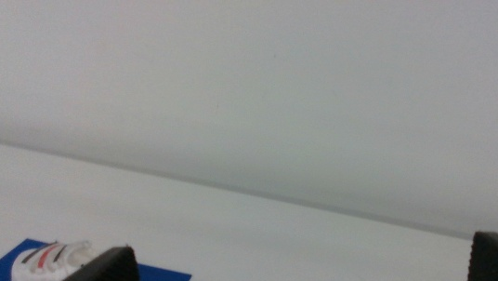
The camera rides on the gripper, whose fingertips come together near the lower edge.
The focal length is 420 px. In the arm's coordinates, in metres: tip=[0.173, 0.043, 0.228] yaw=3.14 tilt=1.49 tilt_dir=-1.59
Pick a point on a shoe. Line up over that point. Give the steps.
Shoe: pixel (46, 265)
Spot straight below the gripper: below the image
Gap right in the image ≈ -0.200 m
Gap up in the image ≈ 0.225 m
Image right, in the arm's axes = (cos(yaw), sin(yaw)) = (cos(3.14), sin(3.14)) = (-1.000, 0.002)
Image up, in the arm's axes = (-sin(yaw), cos(yaw)) = (-0.002, -1.000)
Move = gap right × image right + gap up × image up = -0.200 × (-1.000, 0.002) + 0.225 × (-0.002, -1.000) = (0.200, -0.225) m
Target = tip + move = (0.173, 0.043) + (0.200, -0.225) = (0.373, -0.182) m
Distance to move = √(0.200² + (-0.225)²) = 0.301 m
Lined up before the move (within 0.02 m)? 0.301 ≥ 0.02, so no
